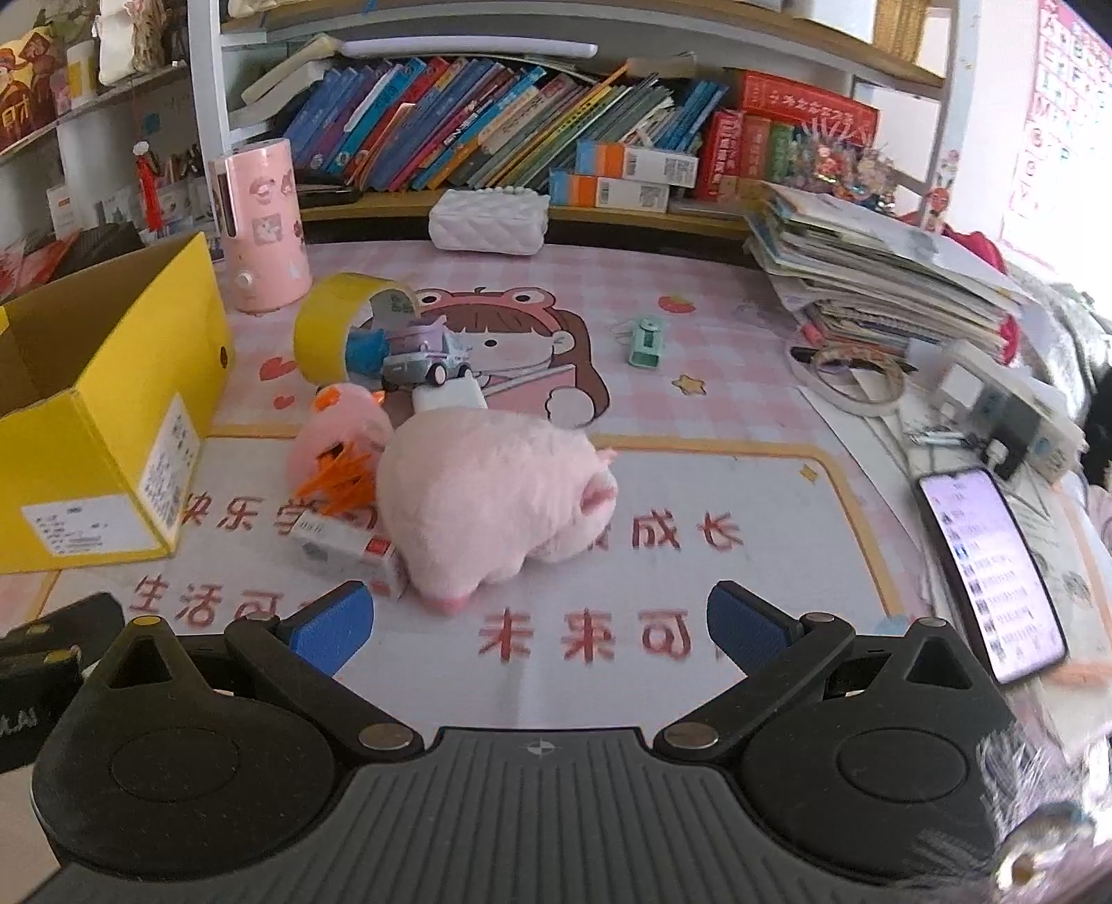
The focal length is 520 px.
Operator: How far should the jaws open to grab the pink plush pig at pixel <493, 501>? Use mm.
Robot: 99 mm.
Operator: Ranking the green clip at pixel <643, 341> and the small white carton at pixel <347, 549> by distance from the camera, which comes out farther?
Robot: The green clip.
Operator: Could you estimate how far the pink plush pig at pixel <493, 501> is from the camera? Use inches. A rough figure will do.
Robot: 8 in.
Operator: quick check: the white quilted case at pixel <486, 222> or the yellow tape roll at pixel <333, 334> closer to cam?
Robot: The yellow tape roll.
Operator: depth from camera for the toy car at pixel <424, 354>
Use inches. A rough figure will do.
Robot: 12 in.
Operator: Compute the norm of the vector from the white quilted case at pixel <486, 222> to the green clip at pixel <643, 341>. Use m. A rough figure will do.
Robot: 0.24 m.
